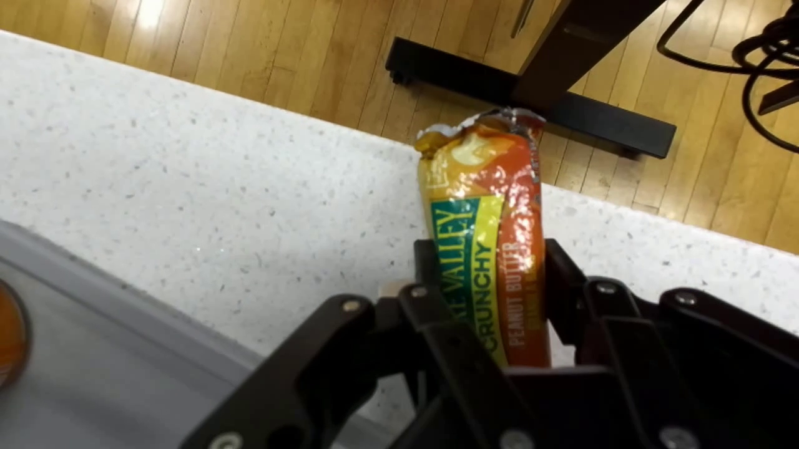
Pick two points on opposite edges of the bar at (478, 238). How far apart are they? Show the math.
Real size ≈ 3.6 cm
Opposite edges: (432, 239), (543, 237)
Size in pixels = √((543 - 432)² + (239 - 237)²) = 111 px
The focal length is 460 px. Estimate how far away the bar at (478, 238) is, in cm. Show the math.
Depth = focal length × real size / size in pixels = 460 × 3.6 / 111 = 14.9 cm
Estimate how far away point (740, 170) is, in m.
0.929
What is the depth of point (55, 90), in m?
0.201
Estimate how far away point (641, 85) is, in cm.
94.4
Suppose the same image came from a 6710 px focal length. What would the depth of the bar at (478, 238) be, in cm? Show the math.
Depth = focal length × real size / size in pixels = 6710 × 3.6 / 111 = 217.6 cm
